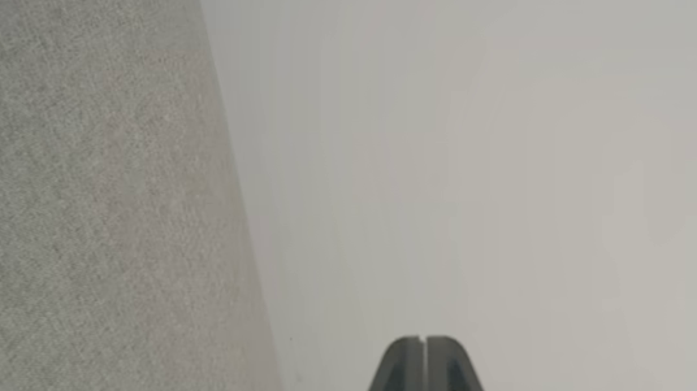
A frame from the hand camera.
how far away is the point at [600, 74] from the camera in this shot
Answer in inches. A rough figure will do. Approx. 18 inches
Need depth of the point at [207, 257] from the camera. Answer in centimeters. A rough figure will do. Approx. 35 centimeters
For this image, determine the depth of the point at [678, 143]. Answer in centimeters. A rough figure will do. Approx. 45 centimeters
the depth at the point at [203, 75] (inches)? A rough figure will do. Approx. 15 inches
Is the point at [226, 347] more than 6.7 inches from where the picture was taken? Yes
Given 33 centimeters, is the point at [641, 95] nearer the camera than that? No
